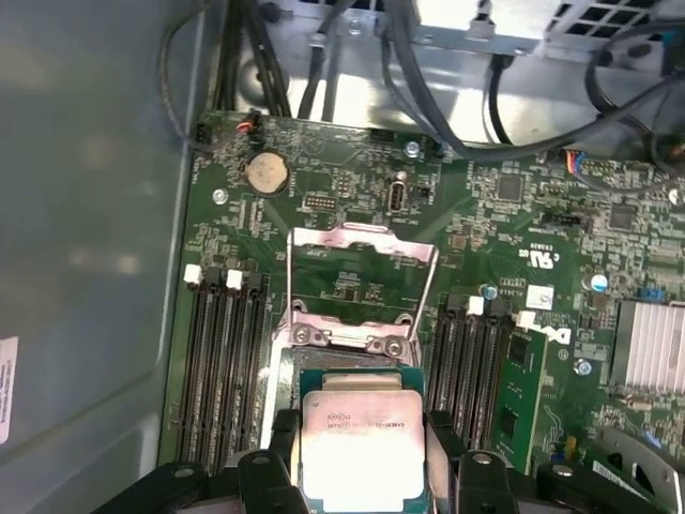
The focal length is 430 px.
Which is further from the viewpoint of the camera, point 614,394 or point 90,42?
point 614,394

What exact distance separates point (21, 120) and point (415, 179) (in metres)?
0.162

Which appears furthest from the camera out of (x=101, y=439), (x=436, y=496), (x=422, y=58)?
(x=422, y=58)

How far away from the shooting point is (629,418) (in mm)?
215

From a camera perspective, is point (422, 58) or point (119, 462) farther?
point (422, 58)

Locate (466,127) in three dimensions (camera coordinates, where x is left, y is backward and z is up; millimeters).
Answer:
(-68, -228, 72)

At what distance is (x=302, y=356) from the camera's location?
214 mm

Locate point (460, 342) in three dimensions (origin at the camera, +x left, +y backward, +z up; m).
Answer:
(-0.060, -0.212, -0.040)

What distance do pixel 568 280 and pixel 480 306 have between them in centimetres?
5.5

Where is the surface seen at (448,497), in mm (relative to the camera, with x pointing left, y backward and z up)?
(-29, -112, -63)

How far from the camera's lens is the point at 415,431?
0.150 meters

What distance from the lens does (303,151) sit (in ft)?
0.713

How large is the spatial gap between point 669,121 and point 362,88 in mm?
160

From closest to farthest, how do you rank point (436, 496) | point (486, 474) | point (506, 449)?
1. point (486, 474)
2. point (436, 496)
3. point (506, 449)

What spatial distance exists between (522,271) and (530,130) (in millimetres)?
77

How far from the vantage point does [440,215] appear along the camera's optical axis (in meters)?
0.216

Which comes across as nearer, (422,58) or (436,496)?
(436,496)

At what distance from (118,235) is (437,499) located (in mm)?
145

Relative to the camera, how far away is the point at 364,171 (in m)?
0.217

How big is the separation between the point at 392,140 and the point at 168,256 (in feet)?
0.411

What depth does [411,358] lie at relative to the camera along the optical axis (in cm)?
21.3

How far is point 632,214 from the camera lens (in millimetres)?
213

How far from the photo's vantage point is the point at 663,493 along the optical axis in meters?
0.153
